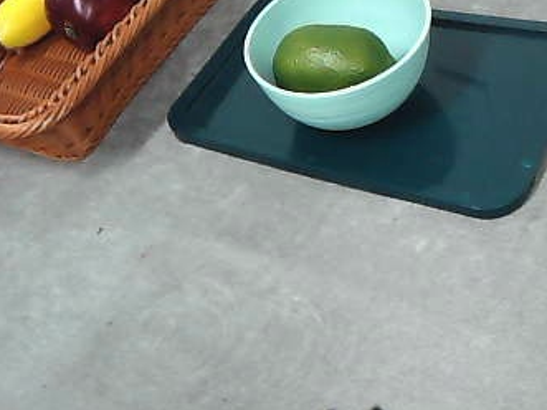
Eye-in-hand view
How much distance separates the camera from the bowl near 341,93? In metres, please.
0.435 metres.
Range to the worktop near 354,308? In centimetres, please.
40.6 centimetres.
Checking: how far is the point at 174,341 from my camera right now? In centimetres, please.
42.9 centimetres.
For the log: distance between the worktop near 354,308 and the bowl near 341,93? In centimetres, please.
12.5 centimetres.
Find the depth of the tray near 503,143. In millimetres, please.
444 millimetres.
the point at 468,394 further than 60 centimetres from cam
No.
